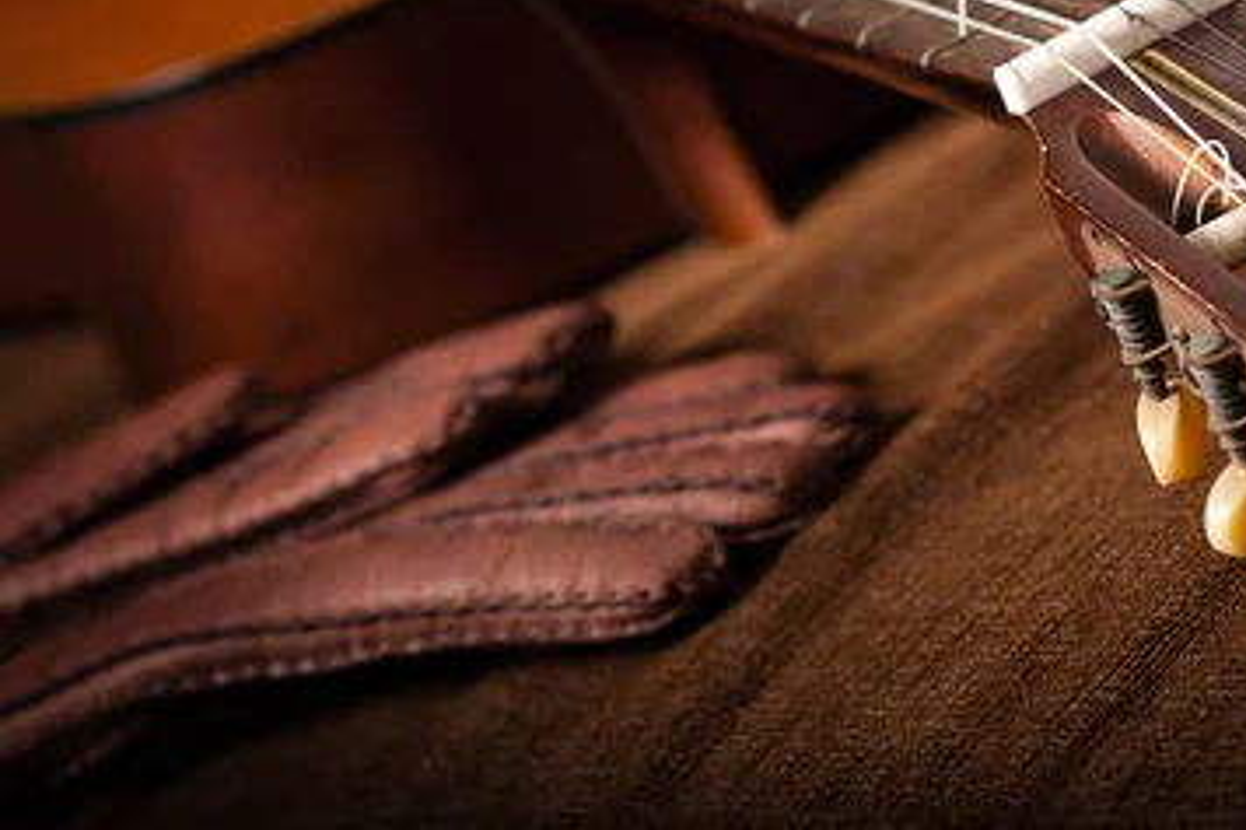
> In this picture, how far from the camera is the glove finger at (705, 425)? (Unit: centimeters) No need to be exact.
75 centimeters.
